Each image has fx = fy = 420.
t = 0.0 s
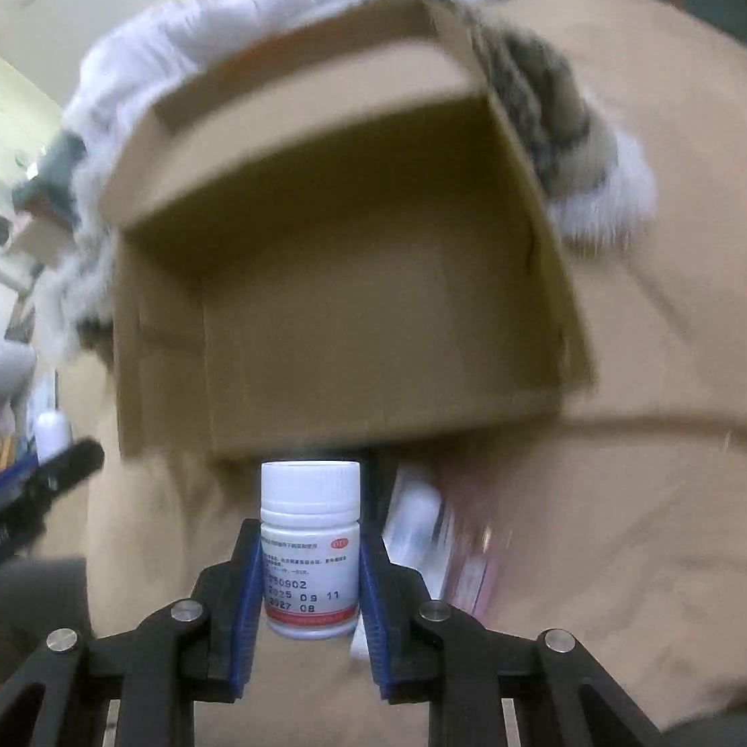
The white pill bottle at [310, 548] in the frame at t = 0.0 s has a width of 0.025 meters.
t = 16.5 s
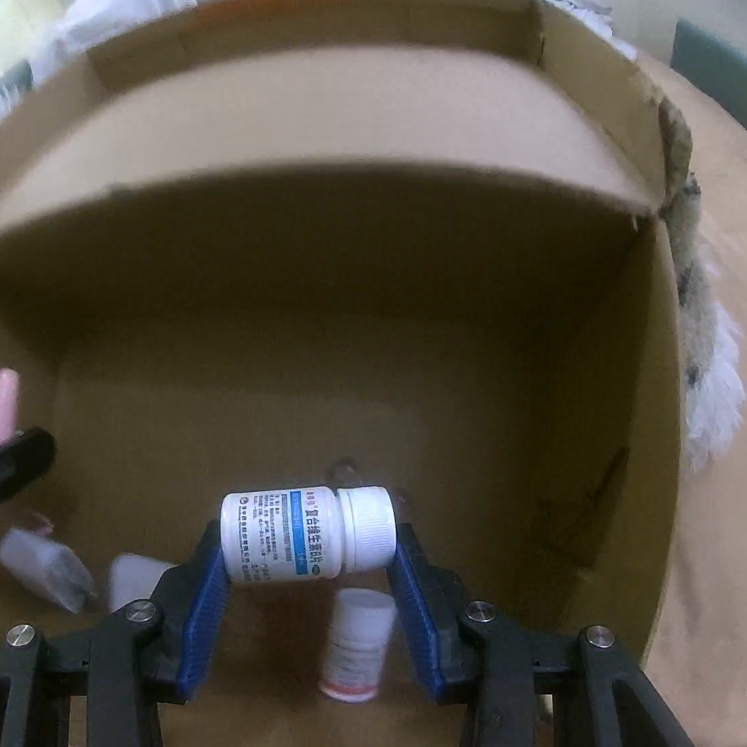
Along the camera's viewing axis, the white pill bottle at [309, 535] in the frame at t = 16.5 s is 0.103 meters out.
